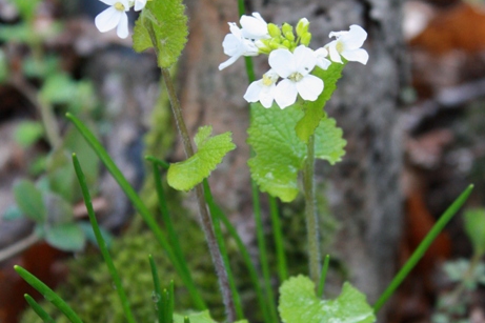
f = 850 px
Q1. Which has the lower depth value, the green stem at [216, 260] or the white flower cluster at [289, 61]?
(A) the green stem
(B) the white flower cluster
A1. B

Q2. Measure the white flower cluster at [289, 61] for me, longest side.
(A) 5.0 cm
(B) 28.1 cm
(C) 15.8 cm
(D) 8.9 cm
A2. A

